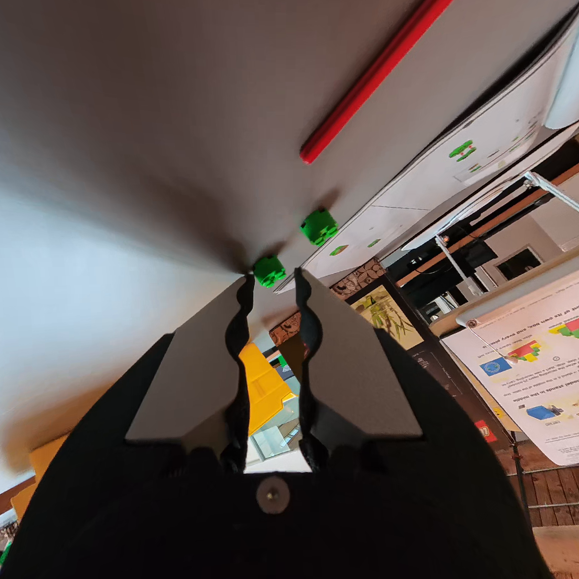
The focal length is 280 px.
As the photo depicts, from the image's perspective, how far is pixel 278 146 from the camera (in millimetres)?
79

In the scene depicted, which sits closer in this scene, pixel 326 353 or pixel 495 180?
pixel 326 353

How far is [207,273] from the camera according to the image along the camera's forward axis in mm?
124

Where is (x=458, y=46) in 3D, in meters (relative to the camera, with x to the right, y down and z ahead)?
(0.050, -0.072, 0.088)

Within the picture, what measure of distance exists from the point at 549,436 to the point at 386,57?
574 mm

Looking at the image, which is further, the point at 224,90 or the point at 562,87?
the point at 562,87

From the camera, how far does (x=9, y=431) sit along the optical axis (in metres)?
0.151

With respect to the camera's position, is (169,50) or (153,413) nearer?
(169,50)

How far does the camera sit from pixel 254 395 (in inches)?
14.19

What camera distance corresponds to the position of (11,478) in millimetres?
277

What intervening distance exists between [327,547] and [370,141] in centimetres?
11.7

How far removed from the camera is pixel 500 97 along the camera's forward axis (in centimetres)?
12.6

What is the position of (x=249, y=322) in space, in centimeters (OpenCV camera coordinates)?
(-4.1, 3.3, 27.5)

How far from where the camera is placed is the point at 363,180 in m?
0.134

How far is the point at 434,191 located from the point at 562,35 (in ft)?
0.391

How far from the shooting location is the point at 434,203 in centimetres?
27.3

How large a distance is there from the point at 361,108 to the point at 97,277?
0.095 meters

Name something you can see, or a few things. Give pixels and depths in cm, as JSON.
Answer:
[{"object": "red rod", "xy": [383, 68], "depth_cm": 7.2}, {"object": "small green brick", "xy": [269, 271], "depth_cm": 14.3}, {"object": "table", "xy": [126, 115], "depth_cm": 4.9}]
